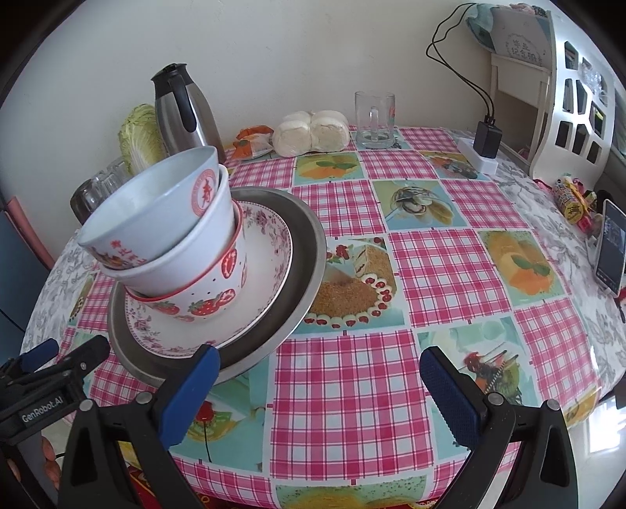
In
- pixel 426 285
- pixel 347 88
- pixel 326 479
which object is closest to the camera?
pixel 326 479

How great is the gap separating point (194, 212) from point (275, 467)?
0.606ft

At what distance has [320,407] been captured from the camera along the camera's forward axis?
0.17m

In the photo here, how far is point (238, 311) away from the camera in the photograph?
0.649 ft

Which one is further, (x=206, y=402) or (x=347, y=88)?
(x=347, y=88)

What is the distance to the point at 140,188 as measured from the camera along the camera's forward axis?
0.499 feet

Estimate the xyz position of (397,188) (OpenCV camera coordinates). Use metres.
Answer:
(0.122, -0.134, 0.334)

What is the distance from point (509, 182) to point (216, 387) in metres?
0.57

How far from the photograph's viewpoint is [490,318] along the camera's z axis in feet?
0.64

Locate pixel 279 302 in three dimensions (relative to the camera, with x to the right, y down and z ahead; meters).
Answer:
(-0.027, 0.019, 0.171)

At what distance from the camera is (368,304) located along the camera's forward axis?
0.730ft

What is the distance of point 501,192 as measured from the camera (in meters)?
0.32

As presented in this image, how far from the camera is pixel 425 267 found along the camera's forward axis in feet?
0.80

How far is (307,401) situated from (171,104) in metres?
0.55

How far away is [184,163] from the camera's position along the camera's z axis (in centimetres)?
15.6

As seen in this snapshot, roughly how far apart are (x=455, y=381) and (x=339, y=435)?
0.393ft

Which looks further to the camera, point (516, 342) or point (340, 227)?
point (340, 227)
